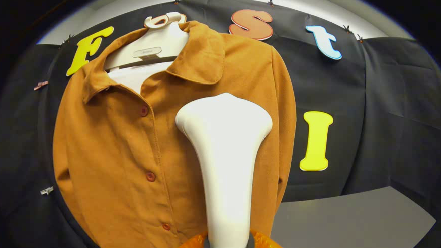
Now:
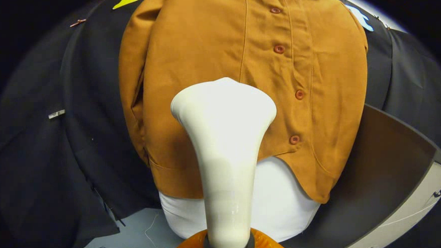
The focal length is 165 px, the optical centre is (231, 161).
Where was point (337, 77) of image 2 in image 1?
hidden
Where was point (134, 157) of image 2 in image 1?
hidden
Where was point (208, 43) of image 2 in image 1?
[113, 218]
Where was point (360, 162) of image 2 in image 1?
out of view
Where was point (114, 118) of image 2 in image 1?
hidden
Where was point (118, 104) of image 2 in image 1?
hidden
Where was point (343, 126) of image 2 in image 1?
out of view
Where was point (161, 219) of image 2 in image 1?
out of view
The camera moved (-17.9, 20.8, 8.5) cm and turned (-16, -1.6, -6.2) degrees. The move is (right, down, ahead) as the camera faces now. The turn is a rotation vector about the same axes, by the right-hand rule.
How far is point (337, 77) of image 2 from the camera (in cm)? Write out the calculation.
Match in image 1: hidden, so can't triangulate
Depth by eye ~ 18.2 cm
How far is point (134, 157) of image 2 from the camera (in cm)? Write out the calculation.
Match in image 1: hidden, so can't triangulate
Depth by eye ~ 73.0 cm
